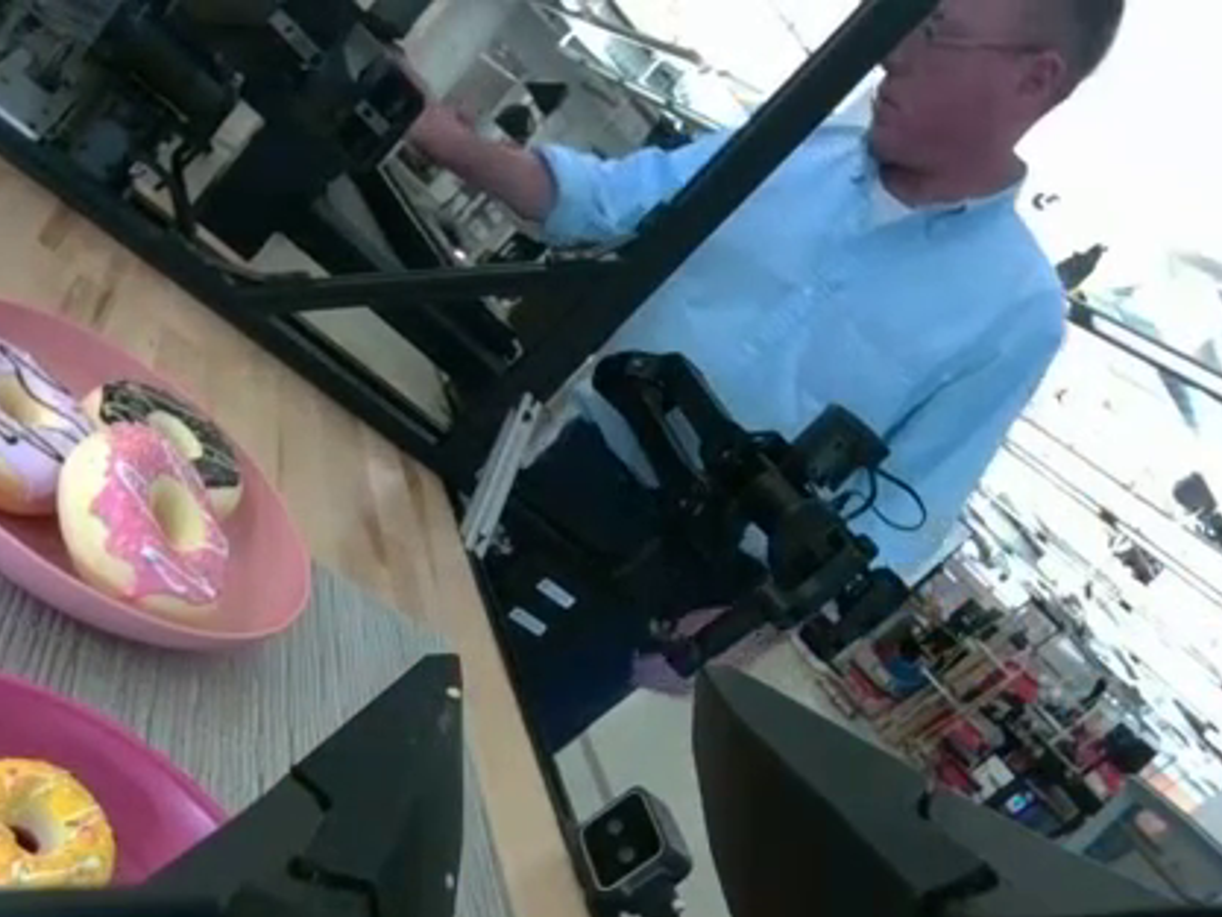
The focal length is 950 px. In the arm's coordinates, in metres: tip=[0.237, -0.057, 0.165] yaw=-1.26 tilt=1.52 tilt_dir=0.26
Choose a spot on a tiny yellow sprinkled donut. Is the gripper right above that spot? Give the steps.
Tiny yellow sprinkled donut: pixel (19, 821)
Spot straight below the gripper: below the picture
Gap right in the picture: about -0.023 m
Gap up in the picture: about 0.107 m
Picture right, in the arm's axes = (cos(yaw), sin(yaw)) = (cos(-1.26), sin(-1.26)) = (0.306, -0.952)
Picture up, in the arm's axes = (-sin(yaw), cos(yaw)) = (0.952, 0.306)
Move = gap right * picture right + gap up * picture up = -0.023 * (0.306, -0.952) + 0.107 * (0.952, 0.306) = (0.095, 0.055) m
Target = tip + move = (0.237, -0.057) + (0.095, 0.055) = (0.332, -0.002) m
Length of the move = sqrt(0.095^2 + 0.055^2) = 0.110 m
Lined up (within 0.02 m)? 0.110 >= 0.02, so no
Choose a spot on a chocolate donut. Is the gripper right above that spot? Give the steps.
Chocolate donut: pixel (118, 396)
Spot straight below the gripper: below the picture
Gap right in the picture: about -0.096 m
Gap up in the picture: about 0.341 m
Picture right, in the arm's axes = (cos(yaw), sin(yaw)) = (cos(-1.26), sin(-1.26)) = (0.306, -0.952)
Picture up, in the arm's axes = (-sin(yaw), cos(yaw)) = (0.952, 0.306)
Move = gap right * picture right + gap up * picture up = -0.096 * (0.306, -0.952) + 0.341 * (0.952, 0.306) = (0.295, 0.196) m
Target = tip + move = (0.237, -0.057) + (0.295, 0.196) = (0.532, 0.139) m
Length of the move = sqrt(0.295^2 + 0.196^2) = 0.354 m
Lined up (within 0.02 m)? 0.354 >= 0.02, so no
